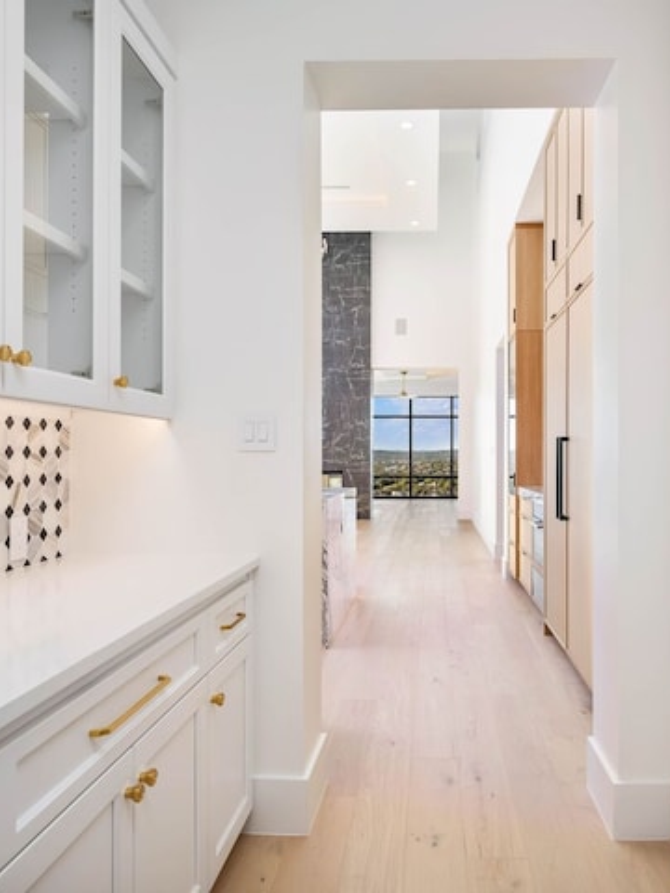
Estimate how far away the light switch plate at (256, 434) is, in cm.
198.6
